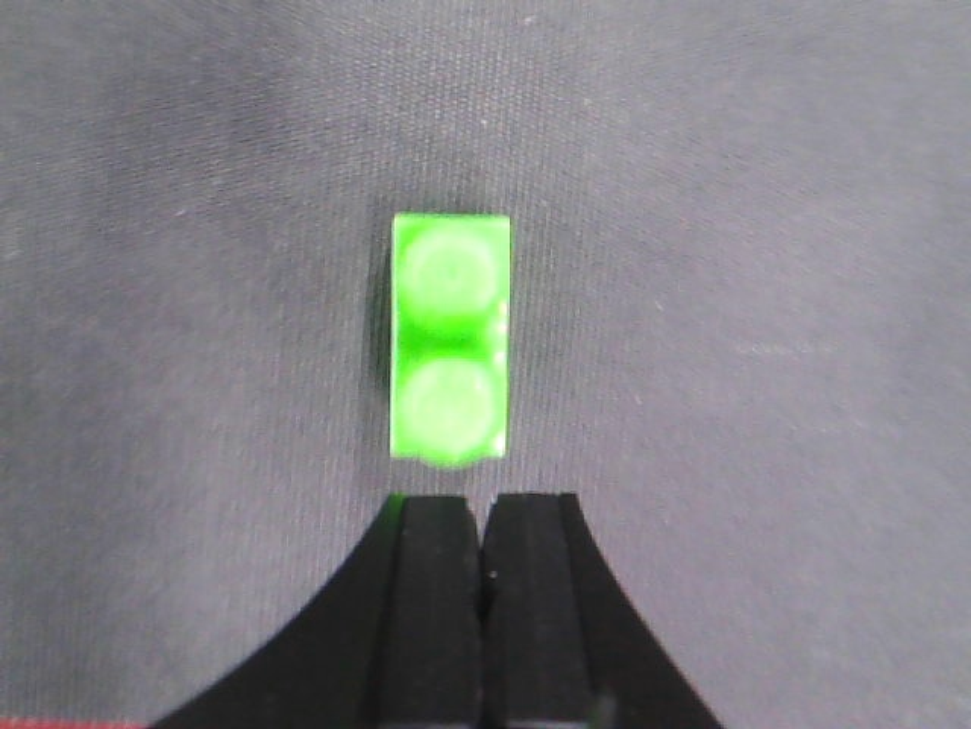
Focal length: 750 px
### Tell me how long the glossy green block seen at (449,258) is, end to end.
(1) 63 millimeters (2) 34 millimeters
(1) 63 millimeters

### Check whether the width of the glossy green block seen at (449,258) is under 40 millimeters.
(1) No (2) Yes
(2) Yes

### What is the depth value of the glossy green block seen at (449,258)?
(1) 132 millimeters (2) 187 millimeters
(2) 187 millimeters

